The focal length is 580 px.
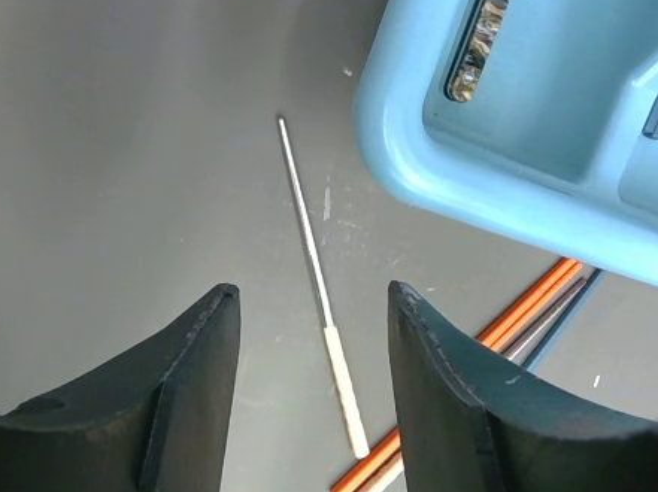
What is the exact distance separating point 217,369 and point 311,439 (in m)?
0.205

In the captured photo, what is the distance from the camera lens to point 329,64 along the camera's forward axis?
251 millimetres

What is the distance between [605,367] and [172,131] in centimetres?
29.6

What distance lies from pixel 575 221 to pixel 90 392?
180mm

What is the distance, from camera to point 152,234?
248mm

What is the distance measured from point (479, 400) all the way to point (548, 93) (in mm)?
247

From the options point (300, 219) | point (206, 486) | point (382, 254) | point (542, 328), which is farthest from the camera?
point (542, 328)

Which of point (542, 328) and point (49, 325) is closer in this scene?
point (49, 325)

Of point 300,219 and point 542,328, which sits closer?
point 300,219

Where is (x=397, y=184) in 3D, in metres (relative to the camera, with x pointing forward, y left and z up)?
(0.179, -0.021, 0.019)

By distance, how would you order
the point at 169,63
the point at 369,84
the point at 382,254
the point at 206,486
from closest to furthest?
the point at 206,486
the point at 369,84
the point at 169,63
the point at 382,254

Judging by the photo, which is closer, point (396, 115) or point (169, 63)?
point (396, 115)

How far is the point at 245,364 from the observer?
0.925ft

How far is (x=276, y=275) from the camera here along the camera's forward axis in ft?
0.896

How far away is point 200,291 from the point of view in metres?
0.263

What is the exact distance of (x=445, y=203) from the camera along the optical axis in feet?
0.616

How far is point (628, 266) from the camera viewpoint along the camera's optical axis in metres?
0.225

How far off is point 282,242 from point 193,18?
104mm

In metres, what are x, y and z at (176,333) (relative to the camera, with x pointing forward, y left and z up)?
(0.108, 0.028, -0.016)

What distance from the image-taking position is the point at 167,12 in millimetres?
223

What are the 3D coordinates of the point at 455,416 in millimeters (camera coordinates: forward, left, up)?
(80, -17, -23)

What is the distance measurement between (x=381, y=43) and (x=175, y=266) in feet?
0.453

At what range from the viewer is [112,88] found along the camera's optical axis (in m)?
0.225
